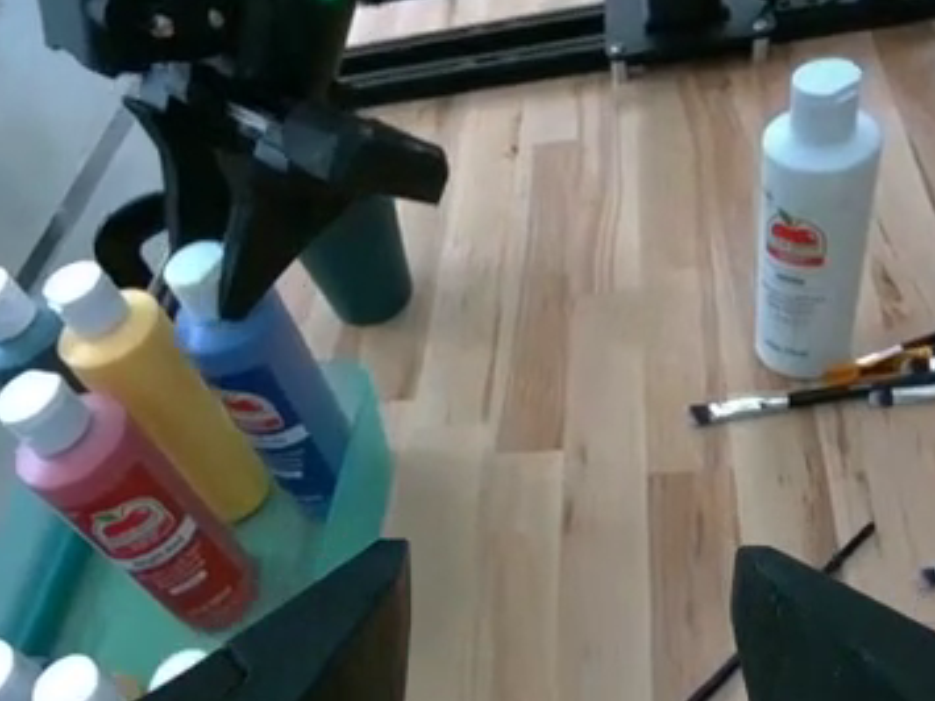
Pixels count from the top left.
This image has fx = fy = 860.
distance from fingertips to the yellow-orange bottle located at (117,349) - 12.9 inches.
measured fingertip distance to the red bottle located at (88,459) - 11.0 inches.
the white bottle located at (825,135) approach-axis distance ahead of gripper - 10.9 inches.
the white bottle located at (825,135) lateral displacement relative to the gripper - Right: 4.8 inches.
